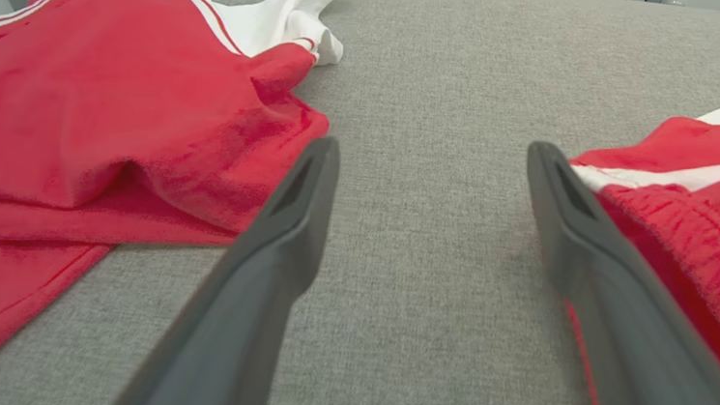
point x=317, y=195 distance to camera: 3.5 in
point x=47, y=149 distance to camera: 7.8 in
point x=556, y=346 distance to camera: 6.7 in
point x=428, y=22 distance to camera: 12.5 in
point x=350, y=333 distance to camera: 6.9 in
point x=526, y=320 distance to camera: 6.9 in
